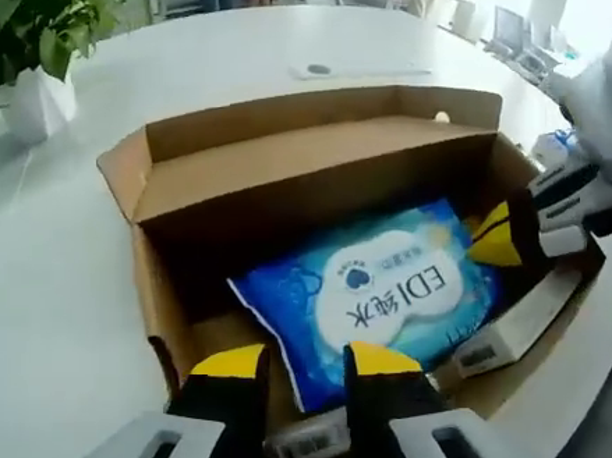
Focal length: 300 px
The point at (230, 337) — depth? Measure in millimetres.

187 millimetres

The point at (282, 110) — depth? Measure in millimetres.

288 millimetres

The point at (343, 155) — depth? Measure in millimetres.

182 millimetres

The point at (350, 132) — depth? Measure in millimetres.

253 millimetres

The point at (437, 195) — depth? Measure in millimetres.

236 millimetres

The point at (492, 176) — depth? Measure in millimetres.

234 millimetres

